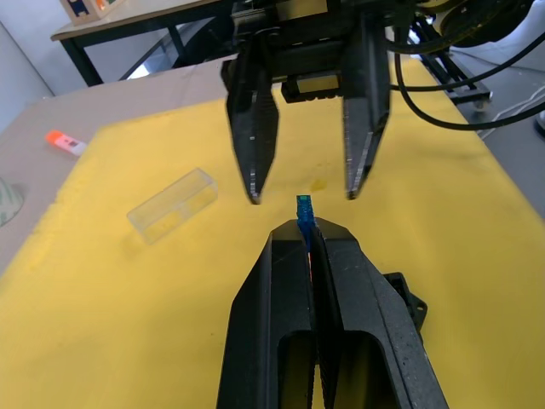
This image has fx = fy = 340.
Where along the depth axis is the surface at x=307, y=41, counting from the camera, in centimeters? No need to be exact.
Approximately 15 centimeters

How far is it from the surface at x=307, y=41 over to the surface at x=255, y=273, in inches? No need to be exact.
Approximately 4 inches

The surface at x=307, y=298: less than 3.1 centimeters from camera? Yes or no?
No

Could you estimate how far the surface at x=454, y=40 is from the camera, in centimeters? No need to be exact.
Approximately 18 centimeters

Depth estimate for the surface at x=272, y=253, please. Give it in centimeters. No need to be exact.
Approximately 7 centimeters

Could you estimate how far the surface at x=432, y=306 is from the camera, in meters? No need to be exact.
Approximately 0.22 meters

